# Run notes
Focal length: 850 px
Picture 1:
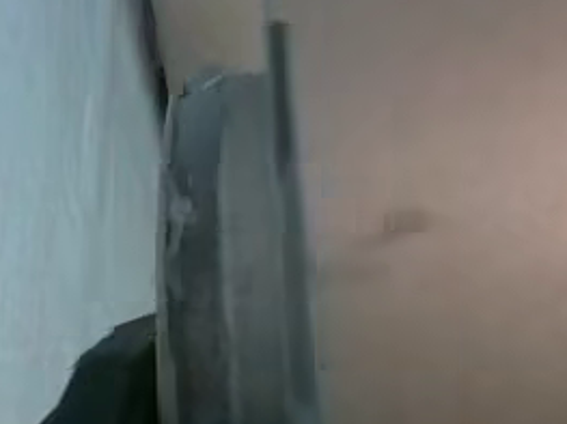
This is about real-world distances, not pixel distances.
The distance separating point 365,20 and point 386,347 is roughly 2.7 cm.
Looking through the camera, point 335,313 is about 6.1 cm away.
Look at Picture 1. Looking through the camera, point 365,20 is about 6.9 cm away.
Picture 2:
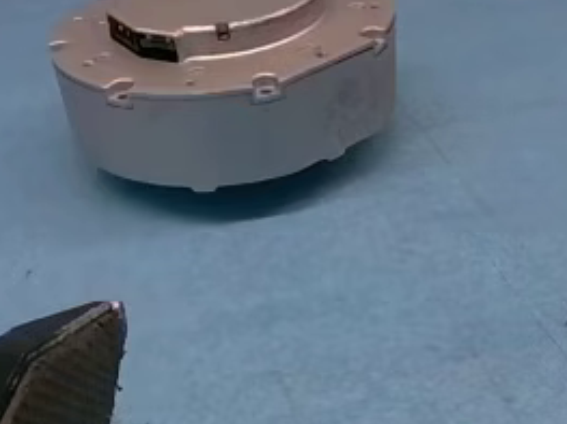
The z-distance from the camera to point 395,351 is 19.2 cm.
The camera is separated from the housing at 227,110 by 22.7 cm.
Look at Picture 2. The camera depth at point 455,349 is 19.1 cm.
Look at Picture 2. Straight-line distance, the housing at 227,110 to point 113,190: 4.7 cm.
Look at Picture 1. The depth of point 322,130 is 6.5 cm.
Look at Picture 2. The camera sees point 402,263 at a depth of 21.6 cm.
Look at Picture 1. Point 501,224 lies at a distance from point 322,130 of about 1.5 cm.
